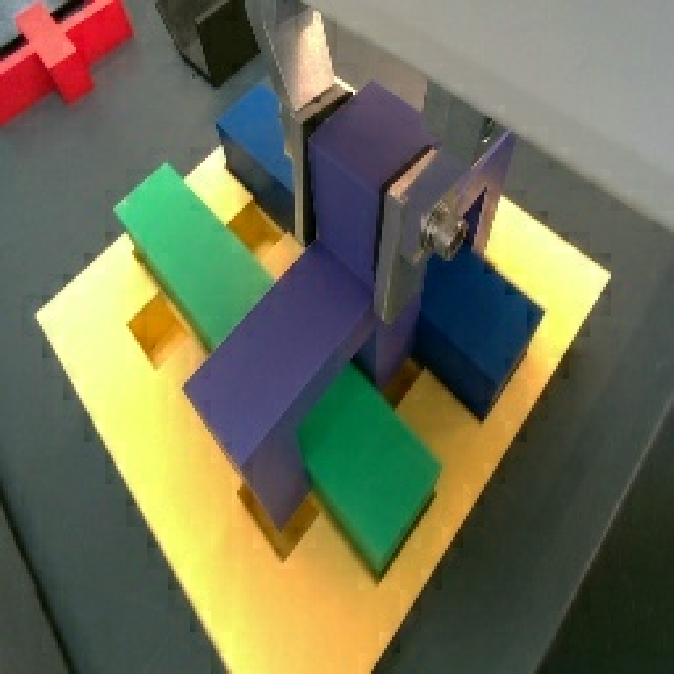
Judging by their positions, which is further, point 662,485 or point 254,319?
point 662,485

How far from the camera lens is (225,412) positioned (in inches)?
4.96

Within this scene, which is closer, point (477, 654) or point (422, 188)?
point (422, 188)

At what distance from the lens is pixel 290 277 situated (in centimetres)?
14.5

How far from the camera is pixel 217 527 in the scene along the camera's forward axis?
183 millimetres

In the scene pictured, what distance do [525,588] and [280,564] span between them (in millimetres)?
129

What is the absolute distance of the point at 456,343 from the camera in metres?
0.178

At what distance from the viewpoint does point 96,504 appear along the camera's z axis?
249mm

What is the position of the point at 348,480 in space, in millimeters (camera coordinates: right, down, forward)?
(8, 41, 161)

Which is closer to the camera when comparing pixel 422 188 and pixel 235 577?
pixel 422 188

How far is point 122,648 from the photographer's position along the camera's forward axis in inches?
8.54

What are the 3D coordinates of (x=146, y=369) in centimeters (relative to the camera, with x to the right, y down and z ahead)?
(-9.7, 1.2, 21.8)

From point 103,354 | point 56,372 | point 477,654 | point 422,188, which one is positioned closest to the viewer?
point 422,188

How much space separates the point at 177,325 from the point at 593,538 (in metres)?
0.253

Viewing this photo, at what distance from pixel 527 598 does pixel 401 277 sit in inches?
6.25

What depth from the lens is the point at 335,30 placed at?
0.416 meters

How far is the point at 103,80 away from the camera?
422mm

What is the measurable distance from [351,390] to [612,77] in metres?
0.133

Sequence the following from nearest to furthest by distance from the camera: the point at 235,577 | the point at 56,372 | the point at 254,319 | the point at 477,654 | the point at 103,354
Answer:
the point at 254,319
the point at 235,577
the point at 477,654
the point at 103,354
the point at 56,372

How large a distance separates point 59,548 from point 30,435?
6.7cm

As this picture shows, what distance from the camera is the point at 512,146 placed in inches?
6.79

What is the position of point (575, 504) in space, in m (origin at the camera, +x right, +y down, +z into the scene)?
(0.134, 0.067, 0.223)

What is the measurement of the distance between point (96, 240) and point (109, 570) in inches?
7.86
